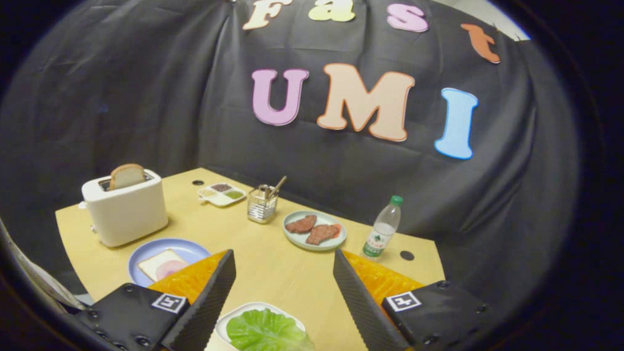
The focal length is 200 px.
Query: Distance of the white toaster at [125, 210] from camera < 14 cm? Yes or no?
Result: no
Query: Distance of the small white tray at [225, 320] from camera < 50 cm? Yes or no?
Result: yes
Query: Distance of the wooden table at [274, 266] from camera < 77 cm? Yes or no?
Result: yes
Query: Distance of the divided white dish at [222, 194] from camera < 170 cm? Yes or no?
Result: yes
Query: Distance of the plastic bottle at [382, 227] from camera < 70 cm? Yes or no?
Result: yes
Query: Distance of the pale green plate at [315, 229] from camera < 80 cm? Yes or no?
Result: yes
